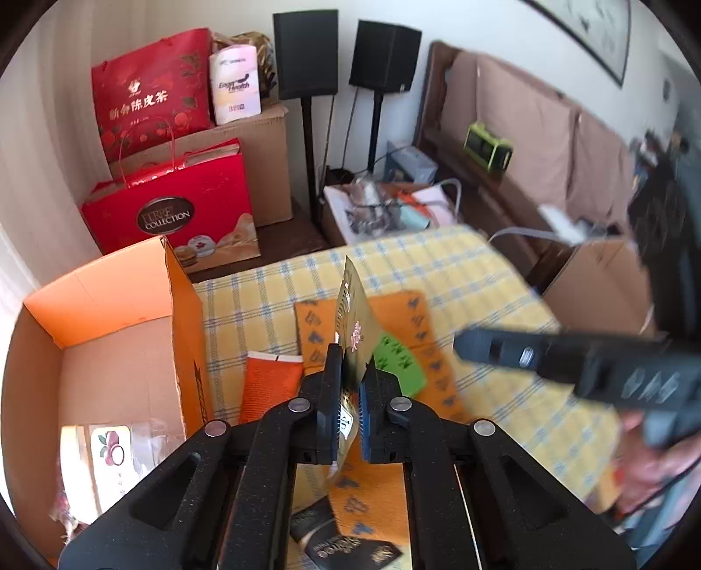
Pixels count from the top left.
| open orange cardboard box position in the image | 131,333 |
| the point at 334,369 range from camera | 96 mm |
